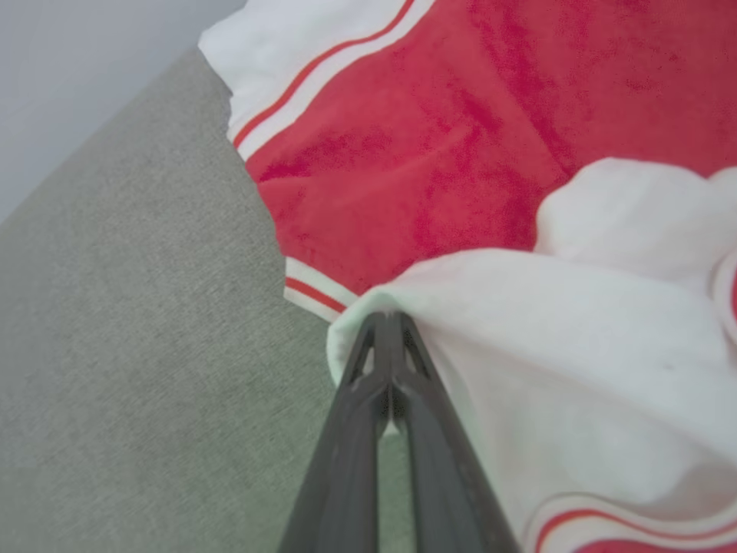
the point at (596, 163)/the point at (316, 101) farther from lens	the point at (316, 101)
the point at (328, 228) camera range	15.5 centimetres
the point at (226, 100) camera depth	22.1 centimetres
